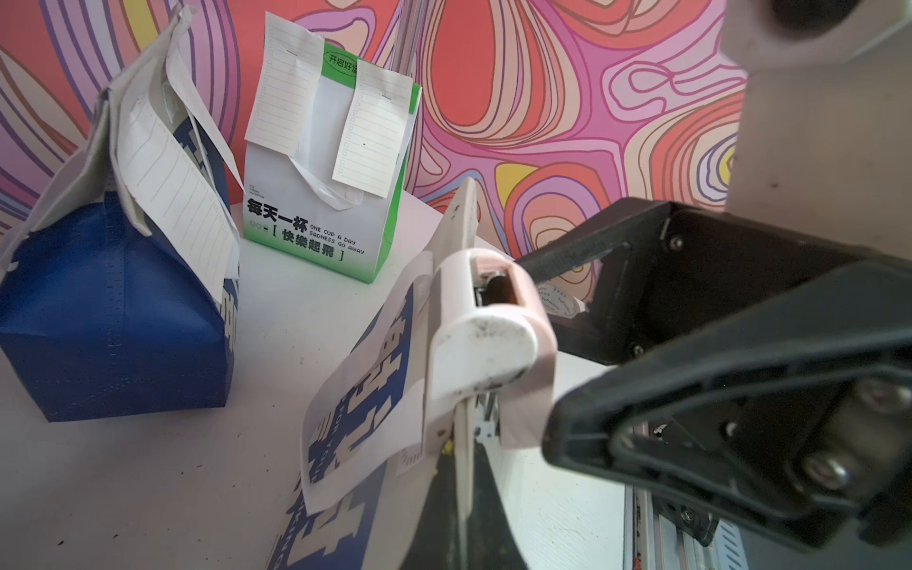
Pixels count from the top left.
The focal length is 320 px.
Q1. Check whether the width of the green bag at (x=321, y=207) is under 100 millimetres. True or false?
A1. False.

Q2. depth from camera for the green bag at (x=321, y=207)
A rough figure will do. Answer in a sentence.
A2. The green bag at (x=321, y=207) appears at a camera distance of 442 millimetres.

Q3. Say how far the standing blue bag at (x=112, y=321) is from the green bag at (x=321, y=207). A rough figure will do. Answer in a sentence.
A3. The real-world distance between the standing blue bag at (x=112, y=321) and the green bag at (x=321, y=207) is approximately 262 millimetres.

